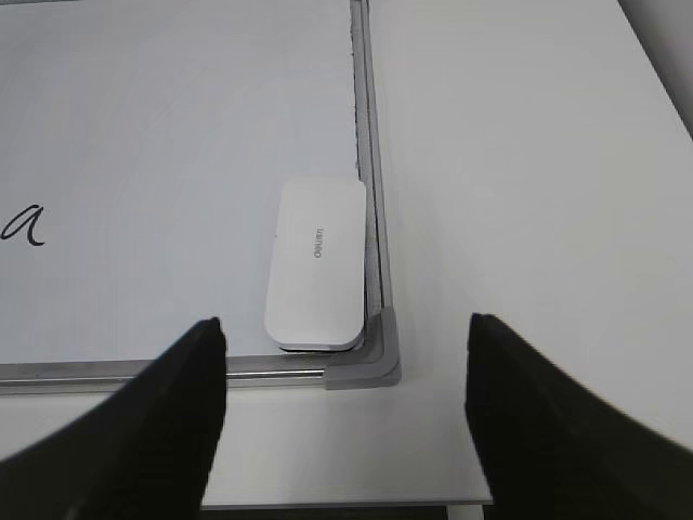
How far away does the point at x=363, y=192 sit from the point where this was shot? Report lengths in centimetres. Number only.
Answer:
39.2
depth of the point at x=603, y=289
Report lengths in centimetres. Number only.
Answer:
37.1
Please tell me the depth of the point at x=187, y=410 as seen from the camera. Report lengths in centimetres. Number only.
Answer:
9.5
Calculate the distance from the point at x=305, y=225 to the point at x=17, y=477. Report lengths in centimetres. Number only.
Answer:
31.2
